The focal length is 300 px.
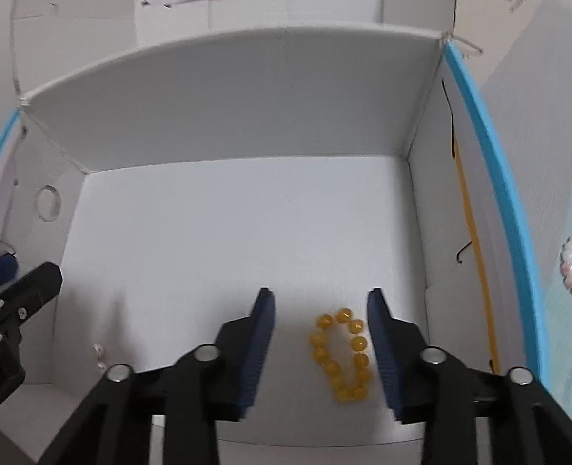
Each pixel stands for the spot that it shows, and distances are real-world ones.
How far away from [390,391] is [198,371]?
53 millimetres

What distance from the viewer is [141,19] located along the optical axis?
1.026 feet

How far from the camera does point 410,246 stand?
0.204 m

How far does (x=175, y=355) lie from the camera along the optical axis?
19.4 centimetres

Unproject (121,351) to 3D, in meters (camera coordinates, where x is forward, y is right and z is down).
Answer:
(0.199, -0.133, 0.093)

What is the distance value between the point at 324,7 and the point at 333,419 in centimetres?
42.5

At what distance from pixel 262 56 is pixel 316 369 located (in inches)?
7.77

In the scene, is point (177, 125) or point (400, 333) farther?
point (177, 125)

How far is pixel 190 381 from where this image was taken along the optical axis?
0.221 ft

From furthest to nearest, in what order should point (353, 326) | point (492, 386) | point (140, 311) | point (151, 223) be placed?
1. point (151, 223)
2. point (140, 311)
3. point (353, 326)
4. point (492, 386)

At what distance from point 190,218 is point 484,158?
208 mm

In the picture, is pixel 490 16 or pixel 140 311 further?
pixel 490 16

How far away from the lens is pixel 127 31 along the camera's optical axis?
305 millimetres

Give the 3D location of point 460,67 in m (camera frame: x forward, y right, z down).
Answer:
(0.119, 0.087, -0.086)

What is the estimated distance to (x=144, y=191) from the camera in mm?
252

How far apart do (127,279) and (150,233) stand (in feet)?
0.143

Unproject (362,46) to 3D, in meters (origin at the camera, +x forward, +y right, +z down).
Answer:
(0.145, 0.041, -0.107)

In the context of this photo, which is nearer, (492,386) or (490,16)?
(492,386)

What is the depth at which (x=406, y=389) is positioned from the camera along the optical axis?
0.065 meters

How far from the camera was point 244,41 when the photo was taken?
14.7 cm

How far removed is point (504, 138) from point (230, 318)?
1.022 feet

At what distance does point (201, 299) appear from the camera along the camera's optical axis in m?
0.209

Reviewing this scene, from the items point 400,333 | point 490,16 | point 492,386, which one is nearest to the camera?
point 492,386
